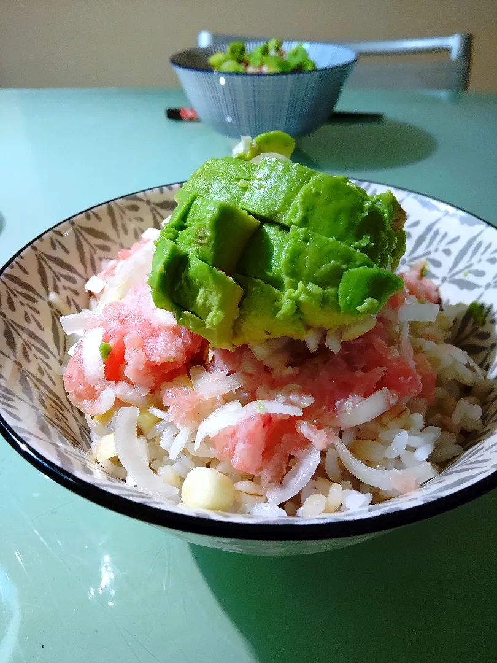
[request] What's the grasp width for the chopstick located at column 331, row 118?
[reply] roughly 9 millimetres
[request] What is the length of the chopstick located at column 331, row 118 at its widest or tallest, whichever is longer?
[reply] roughly 206 millimetres
